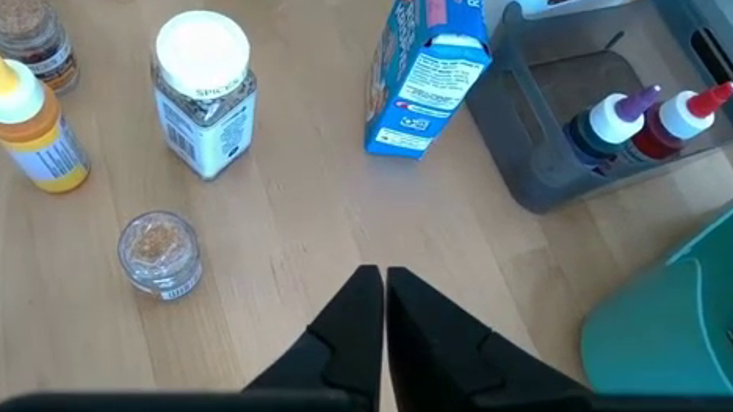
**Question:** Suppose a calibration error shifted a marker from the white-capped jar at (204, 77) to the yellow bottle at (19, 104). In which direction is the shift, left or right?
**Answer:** left

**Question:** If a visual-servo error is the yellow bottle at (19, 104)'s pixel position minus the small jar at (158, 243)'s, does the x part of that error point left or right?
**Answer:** left

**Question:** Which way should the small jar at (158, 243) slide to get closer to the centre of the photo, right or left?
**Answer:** right

